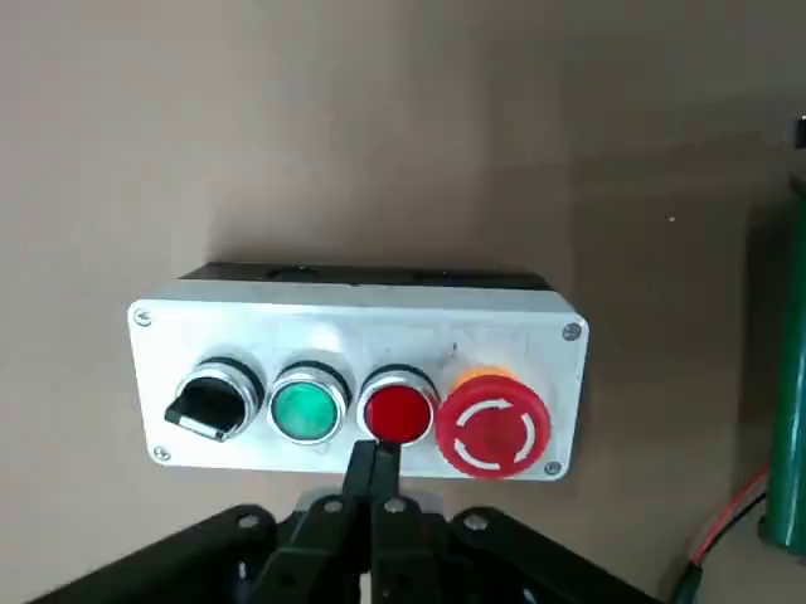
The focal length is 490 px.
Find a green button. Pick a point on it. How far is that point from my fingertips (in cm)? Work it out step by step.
Where the fingertips would meet: pixel (379, 467), depth ≈ 15.6 cm
Green button: pixel (304, 409), depth ≈ 17.5 cm
Ahead = object depth - fingertip depth = 17.5 - 15.6 = 1.9 cm
Right of the fingertips ≈ -2.8 cm
Down from the fingertips ≈ -1.5 cm
Straight-line distance = √(ahead² + right² + down²) = √(1.9² + (-2.8)² + (-1.5)²) = 3.7 cm
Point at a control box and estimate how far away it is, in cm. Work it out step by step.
Pixel: (270, 365)
Opposite edges: (134, 363), (581, 378)
Size in pixels = √((581 - 134)² + (378 - 363)²) = 447 px
Actual size ≈ 16.8 cm
Distance from the camera = focal length · actual size / size in pixels = 490 · 16.8 / 447 = 18.4 cm
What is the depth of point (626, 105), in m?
0.214
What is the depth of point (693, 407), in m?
0.255
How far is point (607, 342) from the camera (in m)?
0.246
